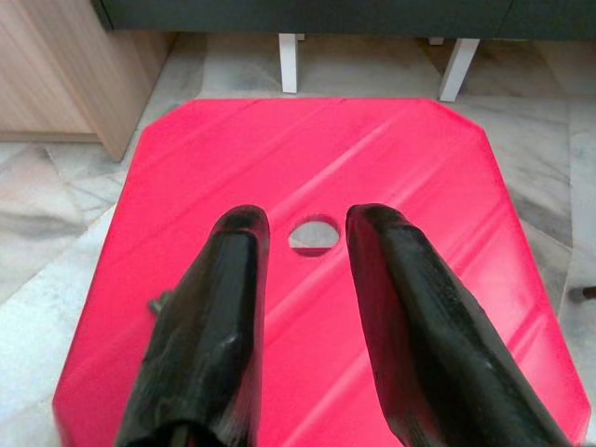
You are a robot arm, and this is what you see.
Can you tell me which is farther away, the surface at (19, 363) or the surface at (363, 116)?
surface at (19, 363)
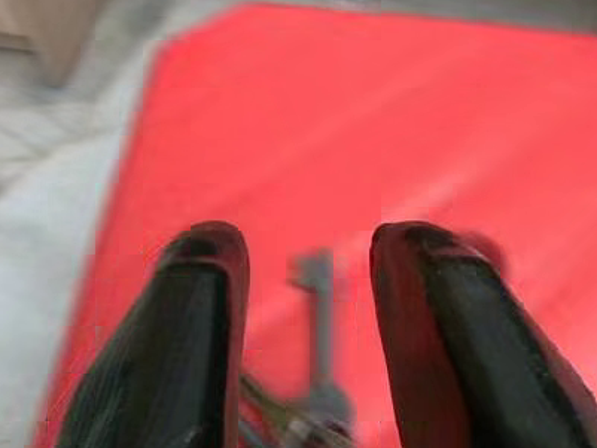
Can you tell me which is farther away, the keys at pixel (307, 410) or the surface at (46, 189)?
surface at (46, 189)
